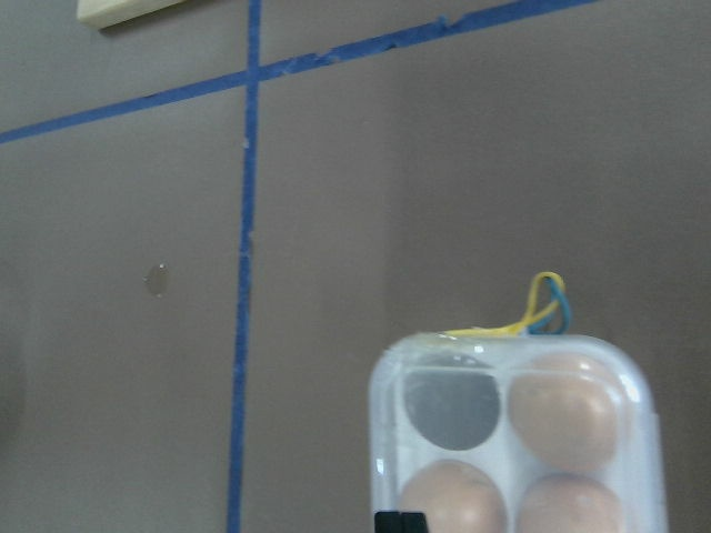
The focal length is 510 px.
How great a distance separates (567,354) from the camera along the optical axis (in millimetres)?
199

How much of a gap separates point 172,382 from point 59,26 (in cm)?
32.5

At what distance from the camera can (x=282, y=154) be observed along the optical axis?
312mm

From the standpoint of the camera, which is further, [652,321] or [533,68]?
[533,68]

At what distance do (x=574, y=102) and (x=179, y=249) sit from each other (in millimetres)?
252

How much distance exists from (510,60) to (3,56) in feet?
1.53

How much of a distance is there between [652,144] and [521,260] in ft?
0.24

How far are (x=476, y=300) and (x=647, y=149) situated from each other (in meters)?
0.10

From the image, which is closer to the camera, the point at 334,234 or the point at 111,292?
the point at 334,234

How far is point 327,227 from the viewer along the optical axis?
0.29 meters

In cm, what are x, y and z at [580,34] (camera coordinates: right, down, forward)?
(10.4, -10.8, 24.0)

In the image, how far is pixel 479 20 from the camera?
0.26 meters

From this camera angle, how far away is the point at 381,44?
28.7cm

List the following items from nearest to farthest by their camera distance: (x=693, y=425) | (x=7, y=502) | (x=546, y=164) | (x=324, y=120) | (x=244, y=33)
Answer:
(x=693, y=425)
(x=546, y=164)
(x=324, y=120)
(x=244, y=33)
(x=7, y=502)

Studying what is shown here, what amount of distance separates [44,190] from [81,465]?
0.22 m

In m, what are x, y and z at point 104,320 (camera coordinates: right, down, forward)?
(-0.182, 0.040, 0.371)

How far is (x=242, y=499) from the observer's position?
30.1 cm

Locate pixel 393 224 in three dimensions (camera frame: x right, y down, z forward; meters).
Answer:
(0.020, -0.021, 0.274)

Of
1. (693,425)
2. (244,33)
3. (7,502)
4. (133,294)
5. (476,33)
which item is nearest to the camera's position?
(693,425)

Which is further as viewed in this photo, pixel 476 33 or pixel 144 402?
pixel 144 402

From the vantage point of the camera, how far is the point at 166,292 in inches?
13.61

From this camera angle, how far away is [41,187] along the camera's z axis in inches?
16.66

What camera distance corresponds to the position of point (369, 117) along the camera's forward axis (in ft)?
0.94
